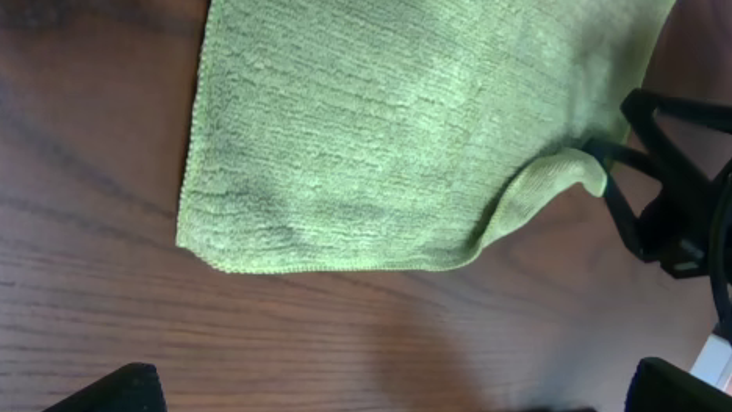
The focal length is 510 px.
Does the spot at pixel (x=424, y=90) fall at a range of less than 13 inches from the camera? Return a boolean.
True

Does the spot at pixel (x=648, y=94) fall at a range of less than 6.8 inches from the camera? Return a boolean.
False

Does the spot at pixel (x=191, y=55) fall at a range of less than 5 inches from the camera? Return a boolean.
False

